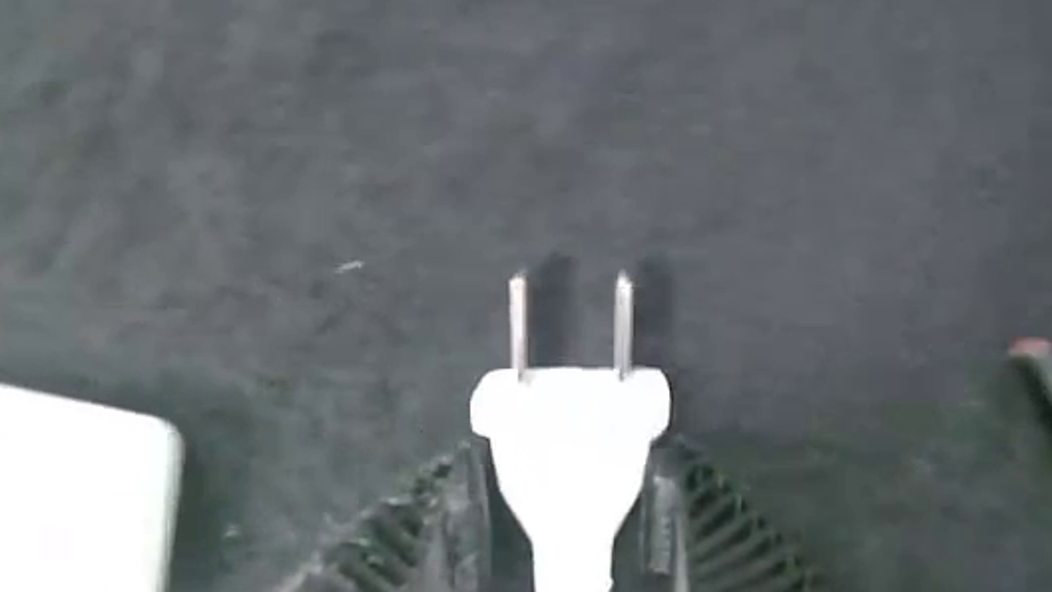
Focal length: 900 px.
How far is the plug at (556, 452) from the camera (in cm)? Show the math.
True size ~ 2.3 cm
Edges: (473, 427), (643, 478)
Size in pixels = sqrt((643 - 473)**2 + (478 - 427)**2) = 177 px
Depth = focal length * true size / size in pixels = 900 * 2.3 / 177 = 11.7 cm
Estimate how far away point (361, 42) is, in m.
0.109
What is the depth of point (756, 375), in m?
0.121
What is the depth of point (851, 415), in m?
0.123
